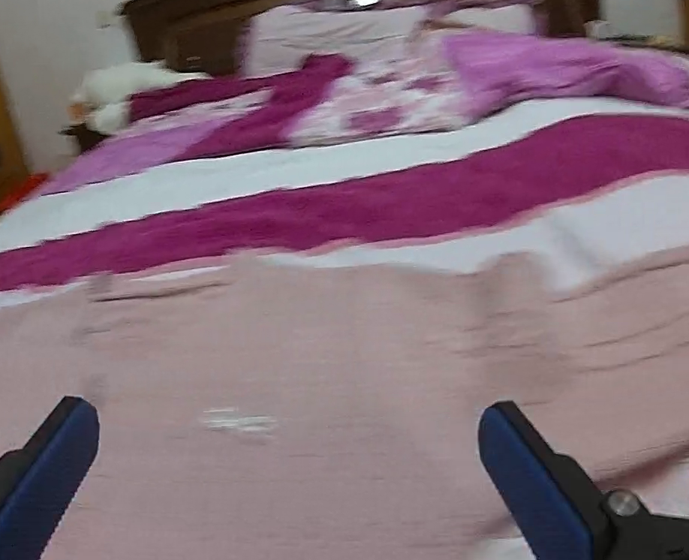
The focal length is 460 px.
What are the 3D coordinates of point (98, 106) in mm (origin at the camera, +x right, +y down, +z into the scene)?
(-1037, -750, 1668)

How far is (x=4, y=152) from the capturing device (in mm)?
1929

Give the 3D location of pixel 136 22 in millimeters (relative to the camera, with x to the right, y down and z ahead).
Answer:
(-910, -1179, 1697)

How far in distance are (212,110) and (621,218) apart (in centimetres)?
125.8

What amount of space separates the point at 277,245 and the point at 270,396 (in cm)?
18.7

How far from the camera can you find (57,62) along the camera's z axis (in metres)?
1.838

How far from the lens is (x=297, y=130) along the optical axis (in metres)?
0.711

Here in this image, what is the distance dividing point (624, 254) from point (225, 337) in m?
0.278

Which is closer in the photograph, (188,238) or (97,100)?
(188,238)

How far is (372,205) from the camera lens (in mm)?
445

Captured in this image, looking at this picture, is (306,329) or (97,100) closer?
(306,329)

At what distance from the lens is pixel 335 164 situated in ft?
1.922

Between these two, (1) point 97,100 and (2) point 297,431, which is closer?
(2) point 297,431

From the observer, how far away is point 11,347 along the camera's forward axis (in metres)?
0.336

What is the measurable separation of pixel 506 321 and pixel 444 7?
1604 millimetres

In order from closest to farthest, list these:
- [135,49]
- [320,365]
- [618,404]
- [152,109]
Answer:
[618,404]
[320,365]
[152,109]
[135,49]

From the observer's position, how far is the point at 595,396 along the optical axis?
0.200 meters

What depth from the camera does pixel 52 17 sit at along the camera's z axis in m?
1.697

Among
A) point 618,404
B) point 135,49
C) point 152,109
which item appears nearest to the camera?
point 618,404

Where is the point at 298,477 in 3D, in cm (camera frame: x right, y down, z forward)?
(-2.0, 9.3, 20.2)

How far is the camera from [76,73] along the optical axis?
1.873 metres

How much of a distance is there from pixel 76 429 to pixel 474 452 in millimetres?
166

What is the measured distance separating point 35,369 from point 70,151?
2331 millimetres
